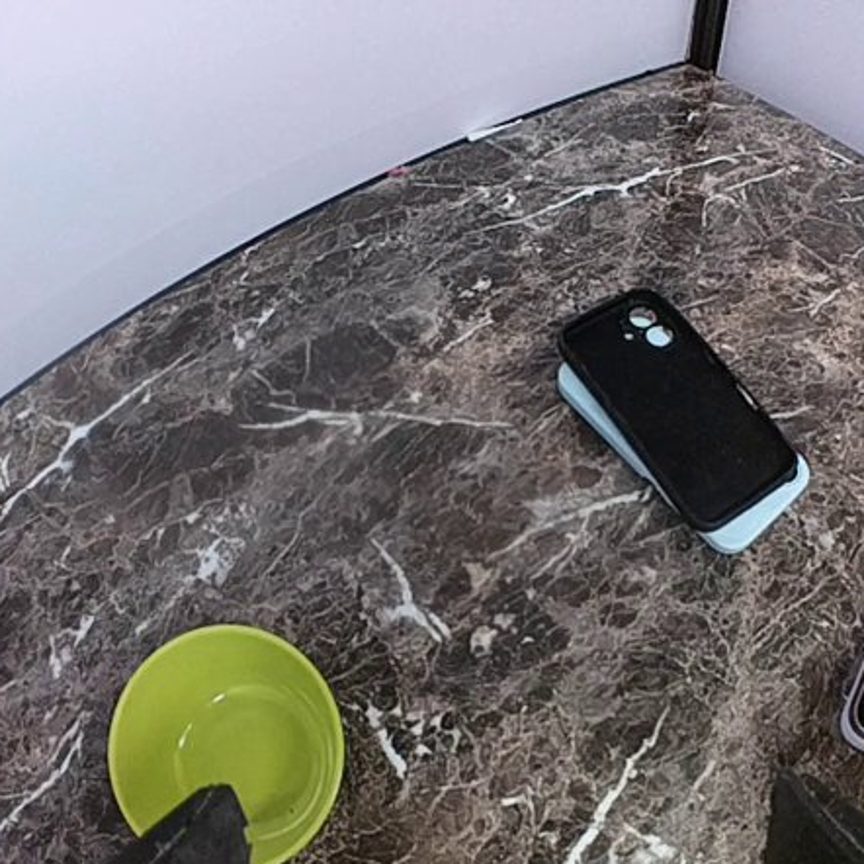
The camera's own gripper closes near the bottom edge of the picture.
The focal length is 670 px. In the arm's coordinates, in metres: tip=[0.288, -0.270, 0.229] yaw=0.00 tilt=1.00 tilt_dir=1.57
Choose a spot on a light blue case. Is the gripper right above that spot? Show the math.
Light blue case: pixel (735, 536)
Spot straight below the gripper: (509, 853)
Offset right in the picture ≈ 0.123 m
Offset up in the picture ≈ 0.153 m
Picture right, in the arm's axes = (cos(yaw), sin(yaw)) = (cos(0.00), sin(0.00)) = (1.000, 0.000)
Picture up, in the arm's axes = (-sin(yaw), cos(yaw)) = (0.000, 1.000)
Move = offset right × picture right + offset up × picture up = 0.123 × (1.000, 0.000) + 0.153 × (0.000, 1.000) = (0.123, 0.153) m
Target = tip + move = (0.288, -0.270) + (0.123, 0.153) = (0.411, -0.117) m
Distance to move = √(0.123² + 0.153²) = 0.196 m
Lined up (within 0.02 m)? 0.196 ≥ 0.02, so no
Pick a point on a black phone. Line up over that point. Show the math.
Black phone: pixel (696, 429)
Spot straight below the gripper: (509, 853)
Offset right in the picture ≈ 0.108 m
Offset up in the picture ≈ 0.213 m
Picture right, in the arm's axes = (cos(yaw), sin(yaw)) = (cos(0.00), sin(0.00)) = (1.000, 0.000)
Picture up, in the arm's axes = (-sin(yaw), cos(yaw)) = (0.000, 1.000)
Move = offset right × picture right + offset up × picture up = 0.108 × (1.000, 0.000) + 0.213 × (0.000, 1.000) = (0.108, 0.213) m
Target = tip + move = (0.288, -0.270) + (0.108, 0.213) = (0.396, -0.057) m
Distance to move = √(0.108² + 0.213²) = 0.239 m
Lined up before moving (within 0.02 m)? 0.239 ≥ 0.02, so no
